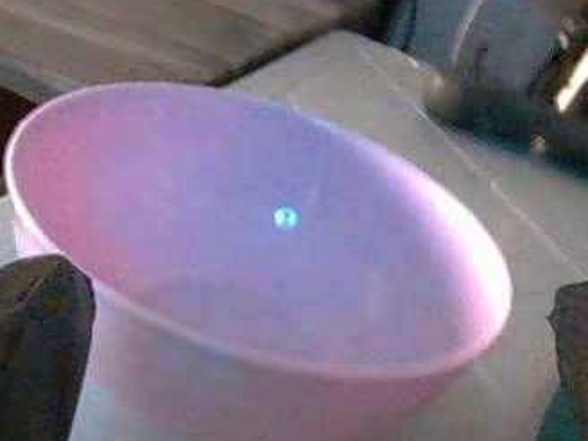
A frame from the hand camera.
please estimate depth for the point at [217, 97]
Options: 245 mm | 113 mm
245 mm
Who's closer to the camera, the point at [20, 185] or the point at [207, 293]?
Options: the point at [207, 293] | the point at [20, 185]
the point at [20, 185]
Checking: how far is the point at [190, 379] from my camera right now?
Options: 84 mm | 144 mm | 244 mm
144 mm
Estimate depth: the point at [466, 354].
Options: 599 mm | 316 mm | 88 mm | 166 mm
166 mm
